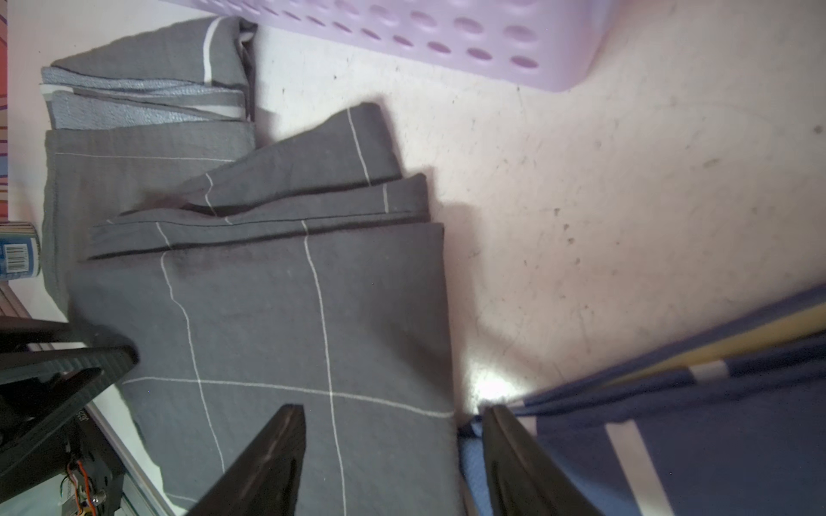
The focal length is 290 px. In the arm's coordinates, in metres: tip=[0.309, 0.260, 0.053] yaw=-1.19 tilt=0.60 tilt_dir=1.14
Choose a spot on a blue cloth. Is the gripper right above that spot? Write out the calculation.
Blue cloth: pixel (693, 446)
Spot straight below the gripper: (436, 380)
Error right in the picture ≈ 0.082 m
Error up in the picture ≈ -0.003 m
Picture right, in the arm's axes = (cos(yaw), sin(yaw)) = (cos(-1.19), sin(-1.19)) = (0.372, -0.928)
Picture up, in the arm's axes = (-sin(yaw), cos(yaw)) = (0.928, 0.372)
Move = error right × picture right + error up × picture up = 0.082 × (0.372, -0.928) + (-0.003) × (0.928, 0.372) = (0.028, -0.077) m
Target = tip + move = (0.309, 0.260) + (0.028, -0.077) = (0.337, 0.183) m
Length of the move = √(0.028² + (-0.077)²) = 0.082 m
Lined up (within 0.02 m)? 0.082 ≥ 0.02, so no
